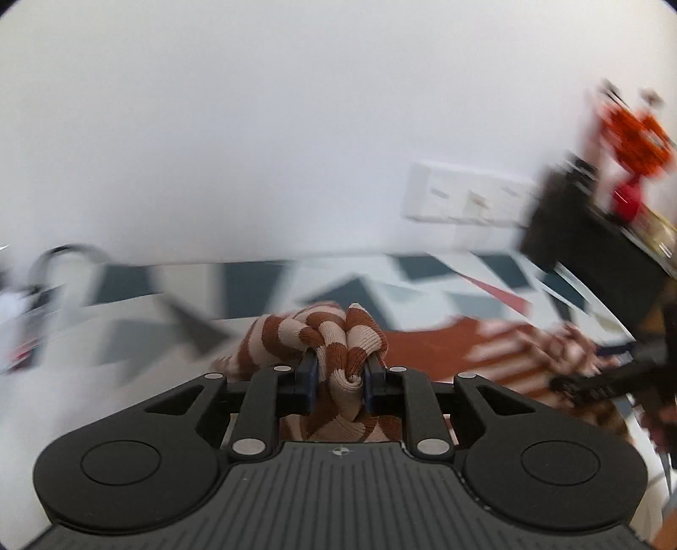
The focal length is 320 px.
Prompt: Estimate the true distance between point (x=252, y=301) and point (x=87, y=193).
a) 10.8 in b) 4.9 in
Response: a) 10.8 in

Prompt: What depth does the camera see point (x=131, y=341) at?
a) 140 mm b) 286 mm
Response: b) 286 mm

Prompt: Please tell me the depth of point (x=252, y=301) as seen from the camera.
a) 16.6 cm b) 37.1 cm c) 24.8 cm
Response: b) 37.1 cm

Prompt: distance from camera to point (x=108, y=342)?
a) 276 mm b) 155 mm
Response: a) 276 mm

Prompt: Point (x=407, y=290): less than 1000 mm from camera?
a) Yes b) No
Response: a) Yes

